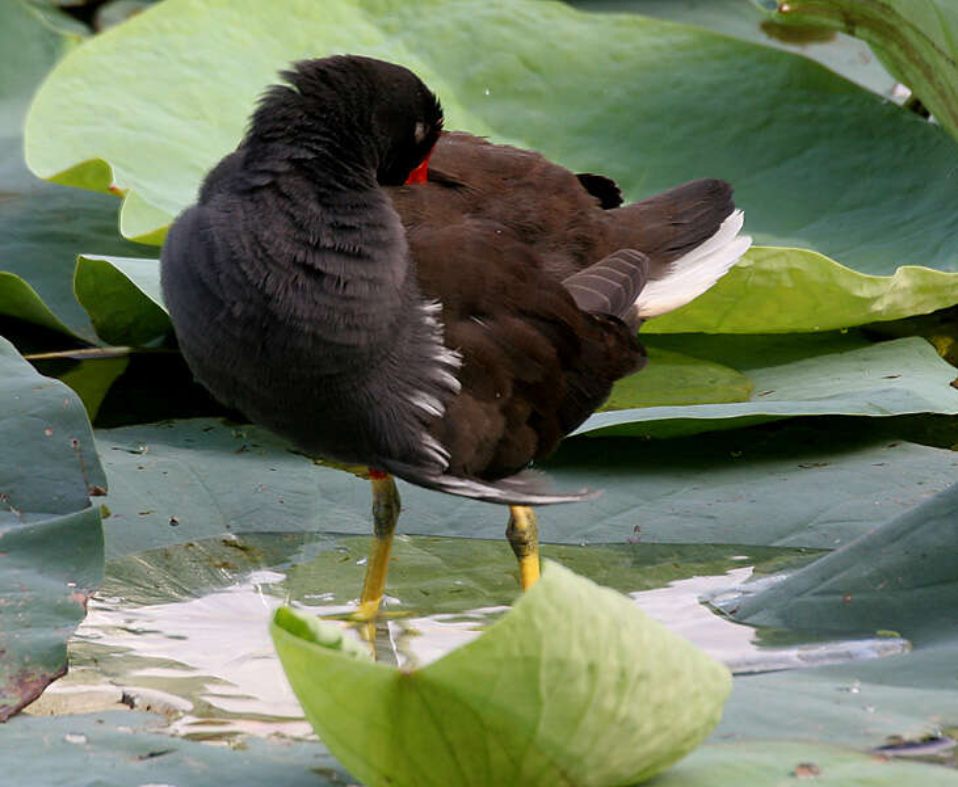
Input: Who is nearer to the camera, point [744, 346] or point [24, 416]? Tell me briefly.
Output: Going with point [24, 416].
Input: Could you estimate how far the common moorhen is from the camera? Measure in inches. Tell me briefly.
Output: 37 inches from the camera.
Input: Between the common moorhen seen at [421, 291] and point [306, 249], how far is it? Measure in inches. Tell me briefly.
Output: 3 inches or so.
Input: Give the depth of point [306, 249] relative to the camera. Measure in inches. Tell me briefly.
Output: The camera is 35 inches from point [306, 249].
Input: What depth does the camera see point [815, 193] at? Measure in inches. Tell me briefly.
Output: About 47 inches.
